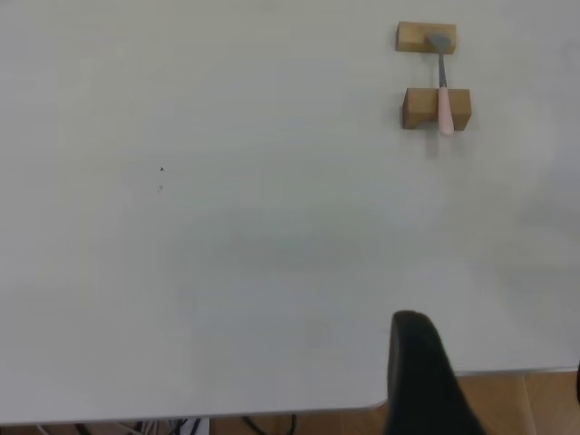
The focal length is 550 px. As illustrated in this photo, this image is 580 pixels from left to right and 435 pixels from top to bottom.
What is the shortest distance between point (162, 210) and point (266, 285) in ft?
0.419

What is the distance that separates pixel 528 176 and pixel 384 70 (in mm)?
188

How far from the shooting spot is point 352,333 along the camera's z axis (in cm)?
47.8

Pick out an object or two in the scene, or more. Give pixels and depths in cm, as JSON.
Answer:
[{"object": "spoon", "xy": [443, 91], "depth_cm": 53.8}]

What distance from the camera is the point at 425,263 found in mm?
506

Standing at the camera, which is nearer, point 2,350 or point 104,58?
point 2,350

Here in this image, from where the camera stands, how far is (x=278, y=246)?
1.693 feet

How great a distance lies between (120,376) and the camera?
46.7 cm

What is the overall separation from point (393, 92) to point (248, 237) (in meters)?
0.225

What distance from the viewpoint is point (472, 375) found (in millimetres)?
466

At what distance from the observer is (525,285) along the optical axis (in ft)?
1.622

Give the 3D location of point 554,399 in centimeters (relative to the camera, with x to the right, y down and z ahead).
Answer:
(57.8, 39.4, 125.7)

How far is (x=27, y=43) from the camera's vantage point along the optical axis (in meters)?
0.635

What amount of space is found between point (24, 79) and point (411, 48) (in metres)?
0.424

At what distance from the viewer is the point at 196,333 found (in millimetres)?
482

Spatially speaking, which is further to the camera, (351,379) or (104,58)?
(104,58)

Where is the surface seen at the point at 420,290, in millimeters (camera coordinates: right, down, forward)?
(111, 59, 494)

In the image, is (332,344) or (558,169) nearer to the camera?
(332,344)
